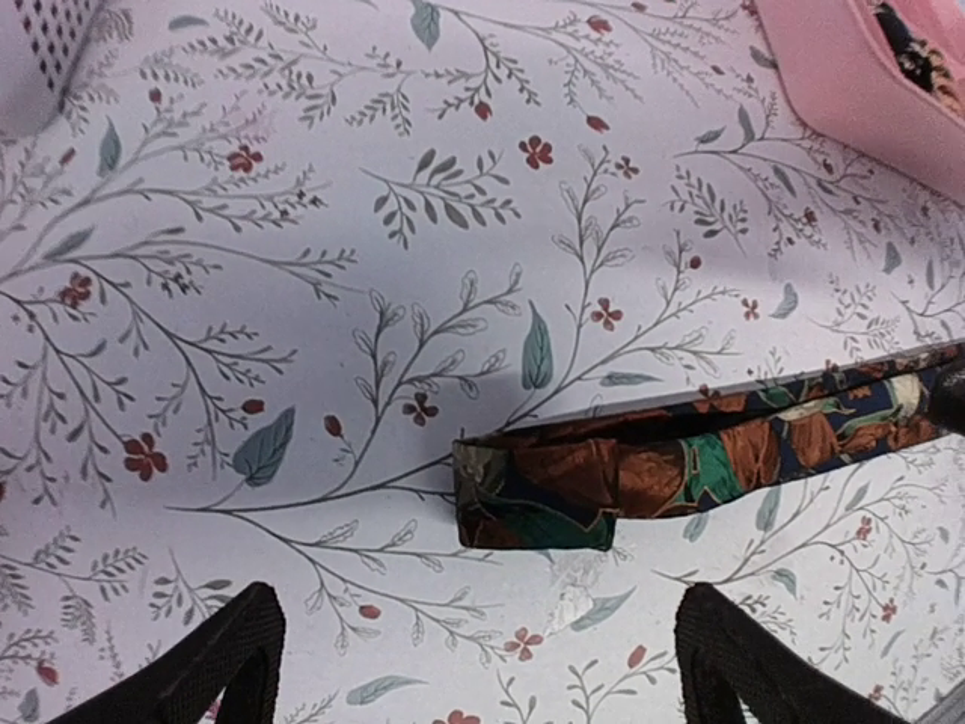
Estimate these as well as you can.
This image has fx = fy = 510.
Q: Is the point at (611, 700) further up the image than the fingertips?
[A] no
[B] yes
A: A
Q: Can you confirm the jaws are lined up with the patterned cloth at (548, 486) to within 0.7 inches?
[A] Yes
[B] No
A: B
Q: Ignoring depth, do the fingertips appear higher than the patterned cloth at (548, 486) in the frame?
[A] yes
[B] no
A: B
